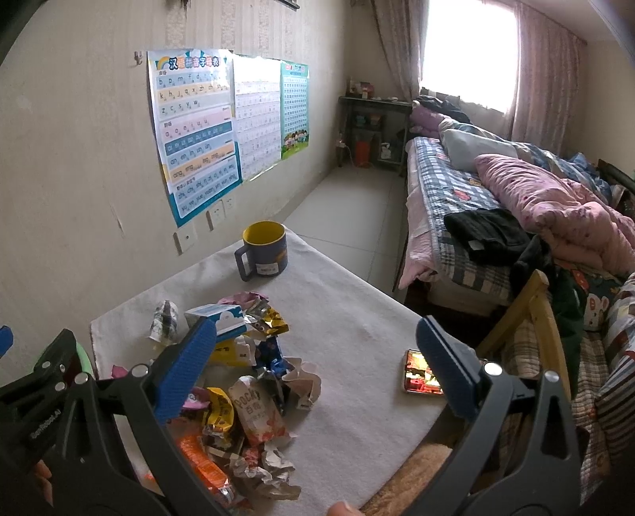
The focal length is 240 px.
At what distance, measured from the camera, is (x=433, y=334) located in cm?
8.9

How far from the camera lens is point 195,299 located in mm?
423

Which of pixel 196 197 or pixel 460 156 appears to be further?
pixel 460 156

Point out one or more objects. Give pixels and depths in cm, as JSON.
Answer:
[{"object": "phone", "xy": [420, 376], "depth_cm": 30.2}]

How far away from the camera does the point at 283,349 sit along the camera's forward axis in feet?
1.161

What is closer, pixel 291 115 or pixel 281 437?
pixel 281 437

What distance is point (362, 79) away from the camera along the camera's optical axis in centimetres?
207.3

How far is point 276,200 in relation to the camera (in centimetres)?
136.4

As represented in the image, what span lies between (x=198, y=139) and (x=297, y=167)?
0.887 m

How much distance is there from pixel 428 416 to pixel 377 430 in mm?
78

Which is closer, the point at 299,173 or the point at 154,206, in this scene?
the point at 154,206

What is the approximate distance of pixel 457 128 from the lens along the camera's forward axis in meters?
1.223

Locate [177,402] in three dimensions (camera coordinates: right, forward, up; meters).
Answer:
(-0.051, 0.066, -0.056)

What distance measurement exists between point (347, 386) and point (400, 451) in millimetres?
127

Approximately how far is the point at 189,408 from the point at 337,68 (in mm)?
2361

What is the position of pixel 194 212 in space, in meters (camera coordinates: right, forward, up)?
(-0.430, 0.785, 0.131)

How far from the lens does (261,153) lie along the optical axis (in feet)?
3.592

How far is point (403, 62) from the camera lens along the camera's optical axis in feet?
5.961
